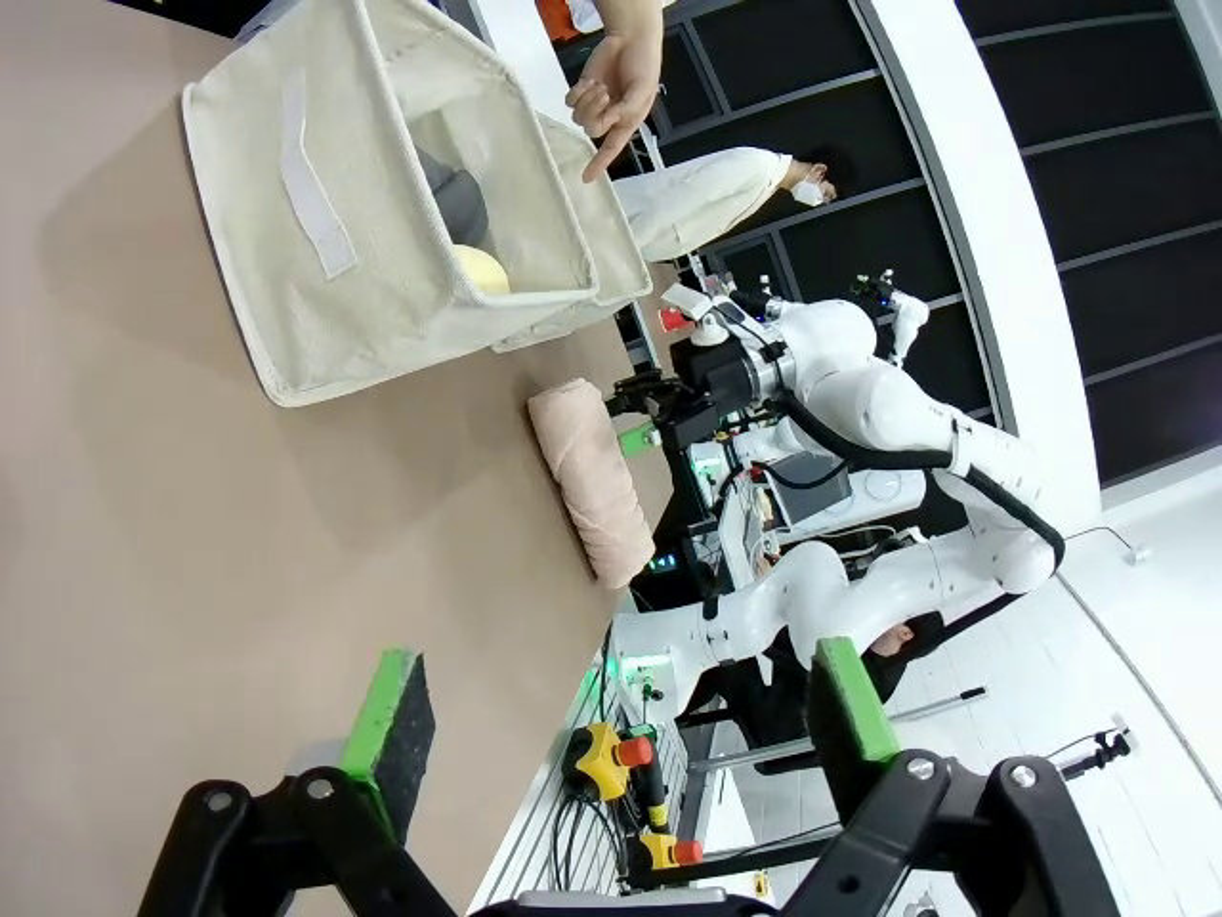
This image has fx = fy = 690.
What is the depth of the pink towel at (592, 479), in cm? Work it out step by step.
Physical span ≈ 21.4 cm
Edge pixels: (557, 387), (631, 580)
Span in pixels = √((631 − 557)² + (580 − 387)²) = 207 px
Distance from the camera = focal length × physical span / span in pixels = 690 × 21.4 / 207 = 71.3 cm
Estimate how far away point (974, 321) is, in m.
3.921
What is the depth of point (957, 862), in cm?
9.1
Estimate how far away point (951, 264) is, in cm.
392.9
